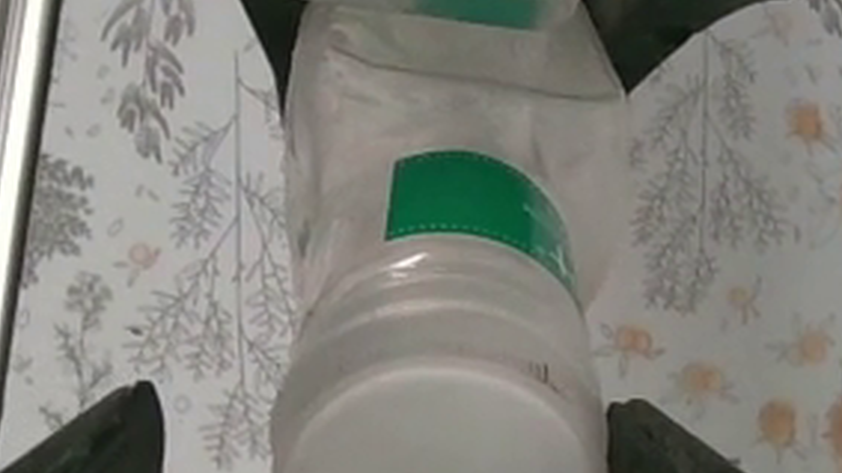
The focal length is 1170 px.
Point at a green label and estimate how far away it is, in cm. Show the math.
Location: (462, 194)
Edges: (393, 185), (562, 231)
Span in the image = sqrt((562 - 393)**2 + (231 - 185)**2) = 175 px
Physical span ~ 2.6 cm
Distance from the camera = focal length * physical span / span in the image = 1170 * 2.6 / 175 = 17.4 cm
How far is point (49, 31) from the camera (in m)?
0.48
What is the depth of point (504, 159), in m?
0.18
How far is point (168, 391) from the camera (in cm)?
47.0
